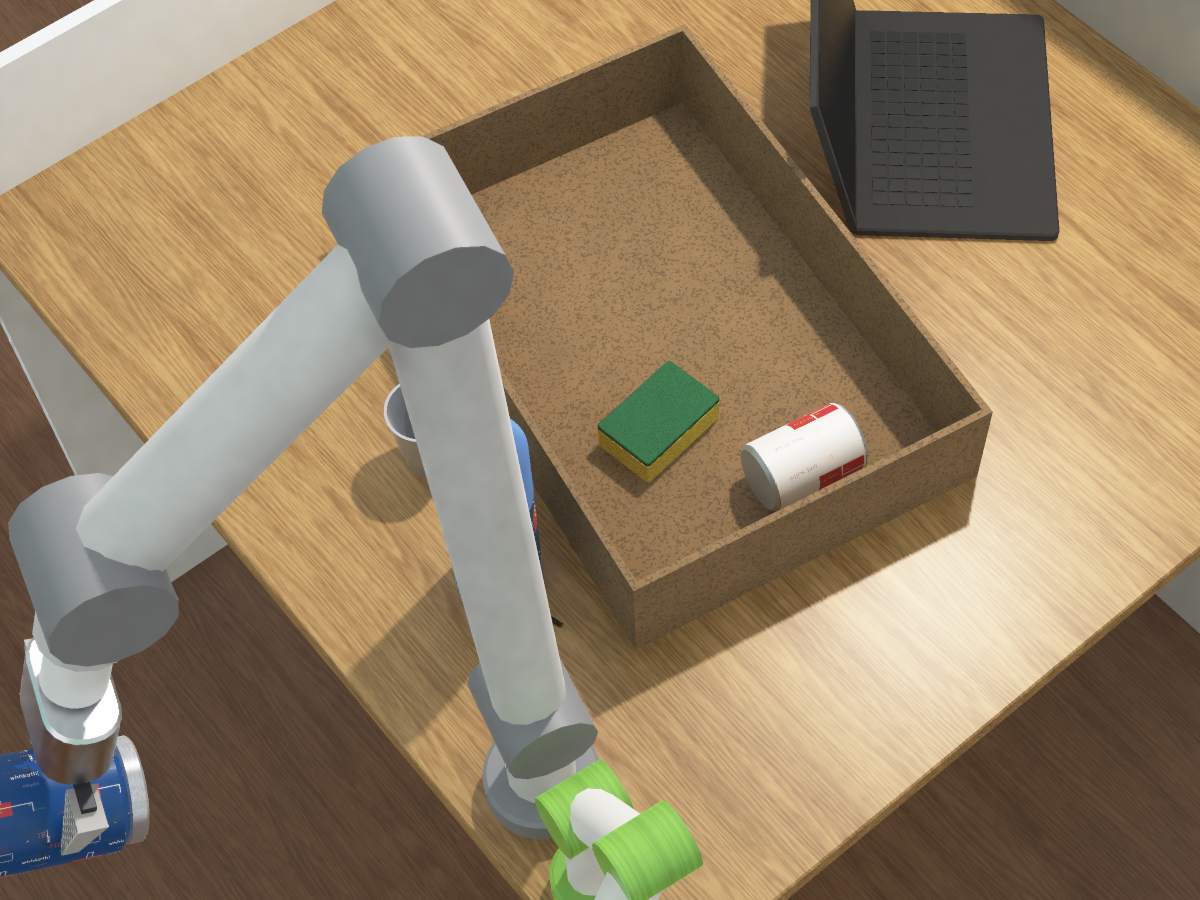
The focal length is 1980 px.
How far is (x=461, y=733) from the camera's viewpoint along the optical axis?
189.5 cm

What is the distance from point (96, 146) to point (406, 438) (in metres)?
0.621

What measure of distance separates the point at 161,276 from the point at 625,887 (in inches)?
40.26

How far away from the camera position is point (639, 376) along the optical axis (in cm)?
210.6

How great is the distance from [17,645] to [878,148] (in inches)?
61.07

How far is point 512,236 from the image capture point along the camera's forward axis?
221.4 cm

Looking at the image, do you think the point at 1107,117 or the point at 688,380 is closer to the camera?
the point at 688,380

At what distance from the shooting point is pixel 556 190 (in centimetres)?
224.7

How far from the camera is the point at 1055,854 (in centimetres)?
277.0

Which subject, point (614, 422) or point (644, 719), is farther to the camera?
point (614, 422)

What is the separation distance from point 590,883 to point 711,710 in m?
0.235

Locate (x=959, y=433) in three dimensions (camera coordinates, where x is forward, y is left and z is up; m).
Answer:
(1.928, -0.350, 0.016)

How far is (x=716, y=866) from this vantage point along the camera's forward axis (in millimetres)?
1815

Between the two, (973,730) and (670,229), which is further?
(670,229)

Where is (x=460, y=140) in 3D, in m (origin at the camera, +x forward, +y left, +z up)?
(2.168, 0.153, 0.338)

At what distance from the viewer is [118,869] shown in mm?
2805

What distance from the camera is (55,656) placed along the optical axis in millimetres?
1236

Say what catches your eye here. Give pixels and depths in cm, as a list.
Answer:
- laptop (935, 121): 227.0 cm
- jar (45, 805): 143.8 cm
